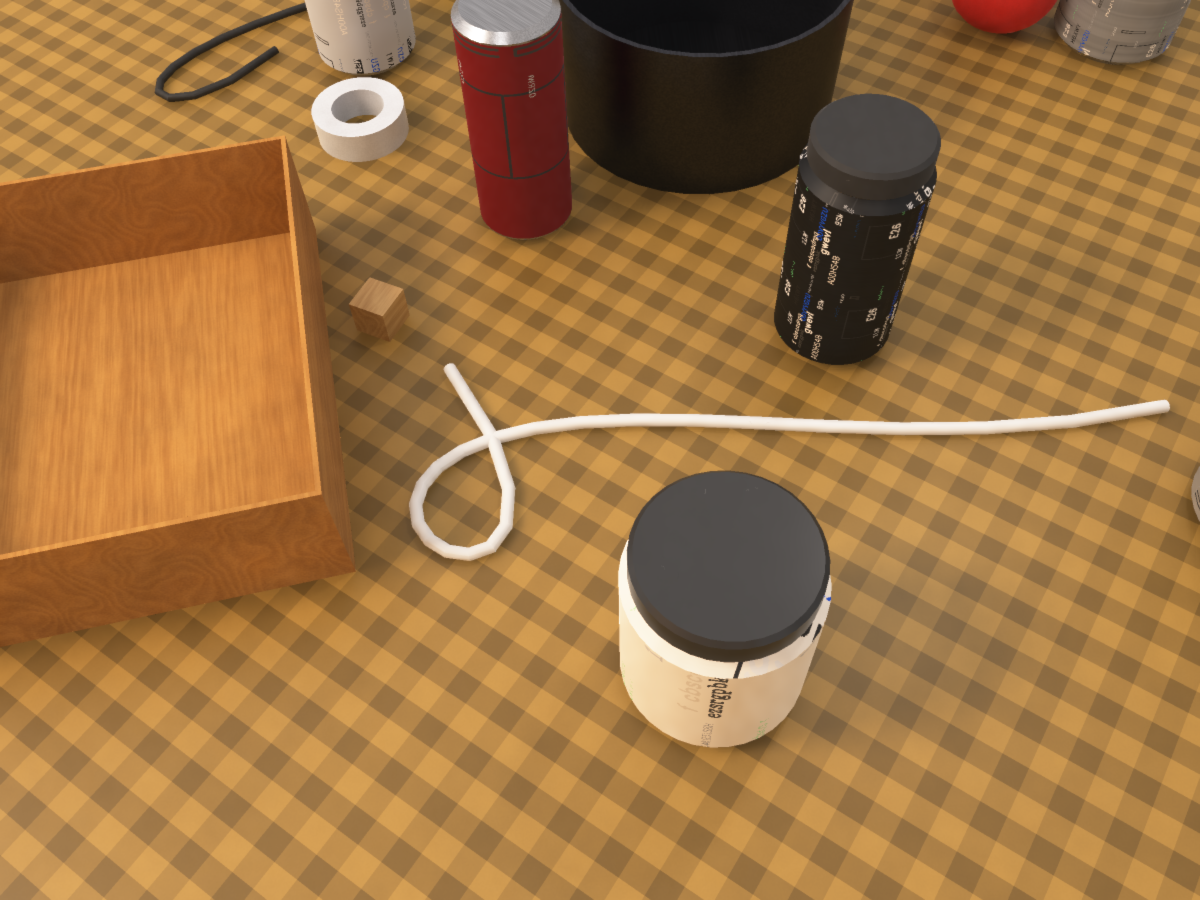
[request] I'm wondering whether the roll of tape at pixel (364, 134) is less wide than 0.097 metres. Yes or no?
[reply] yes
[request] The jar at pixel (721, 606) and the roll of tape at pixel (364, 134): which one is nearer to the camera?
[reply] the jar
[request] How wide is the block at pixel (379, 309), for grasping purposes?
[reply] about 0.030 metres
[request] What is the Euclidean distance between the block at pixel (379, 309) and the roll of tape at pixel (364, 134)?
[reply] about 0.142 metres
